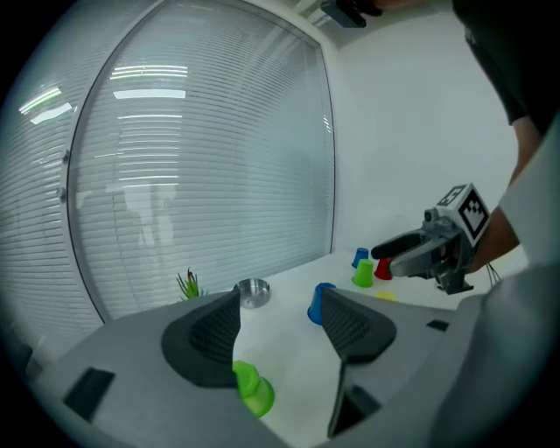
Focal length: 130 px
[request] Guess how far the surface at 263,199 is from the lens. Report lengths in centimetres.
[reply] 48.2cm.
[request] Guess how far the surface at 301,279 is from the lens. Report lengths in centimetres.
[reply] 43.4cm.
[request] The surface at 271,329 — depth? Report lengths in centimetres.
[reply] 23.9cm.
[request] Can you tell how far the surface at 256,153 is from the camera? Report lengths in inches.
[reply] 17.2in.
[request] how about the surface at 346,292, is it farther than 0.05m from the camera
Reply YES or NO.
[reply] YES.
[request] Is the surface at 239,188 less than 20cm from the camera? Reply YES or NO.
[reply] NO.
